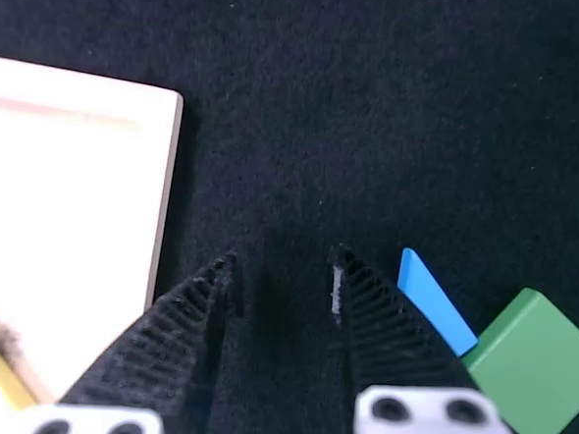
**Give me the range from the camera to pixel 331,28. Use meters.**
Estimated at 0.137 meters.

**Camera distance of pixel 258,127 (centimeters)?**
Maybe 13.7 centimeters.

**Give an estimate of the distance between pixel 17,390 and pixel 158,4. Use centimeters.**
Just about 12.2 centimeters.

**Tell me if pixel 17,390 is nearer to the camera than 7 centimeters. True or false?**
false

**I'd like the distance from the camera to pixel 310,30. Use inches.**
5.4 inches or so.

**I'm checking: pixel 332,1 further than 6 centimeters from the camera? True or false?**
true

